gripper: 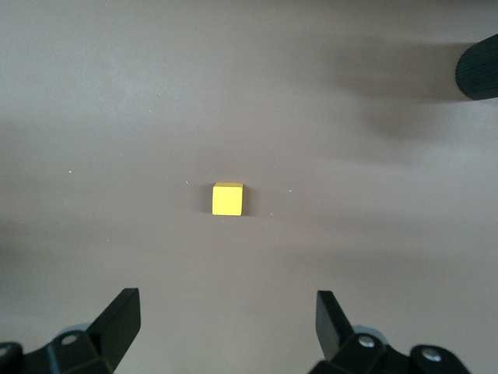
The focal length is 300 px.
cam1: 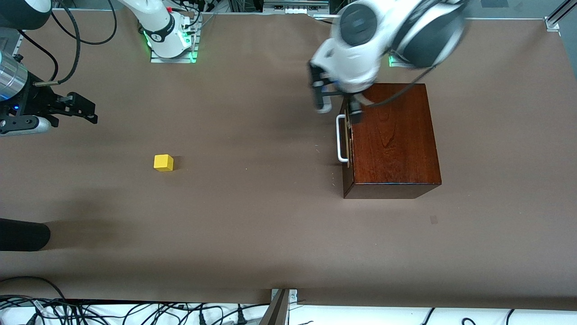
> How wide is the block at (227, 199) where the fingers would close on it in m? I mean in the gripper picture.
0.052 m.
